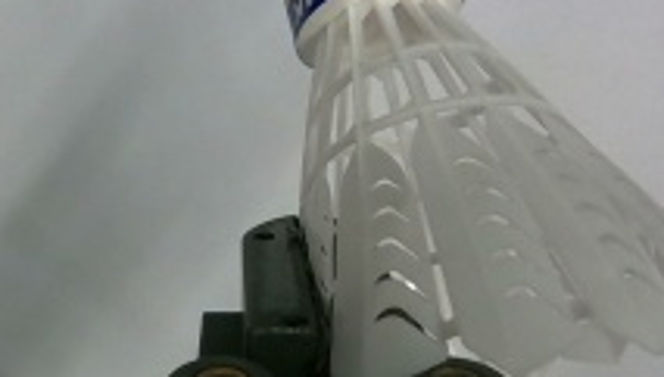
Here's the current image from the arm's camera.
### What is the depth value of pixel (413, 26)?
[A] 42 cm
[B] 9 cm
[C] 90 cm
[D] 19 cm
B

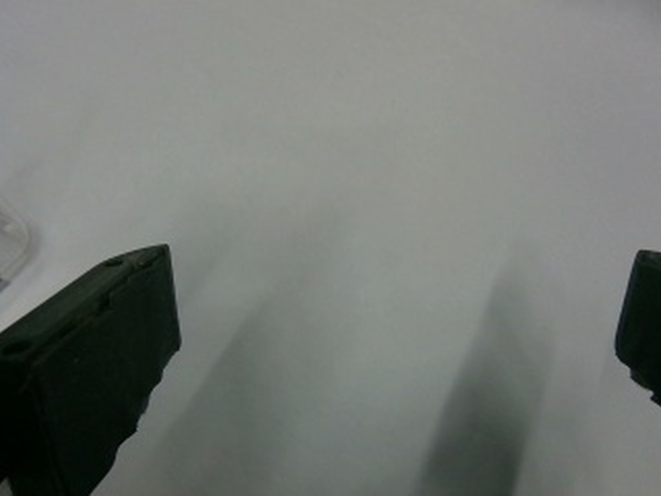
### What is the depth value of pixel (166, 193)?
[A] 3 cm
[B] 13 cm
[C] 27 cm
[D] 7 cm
B

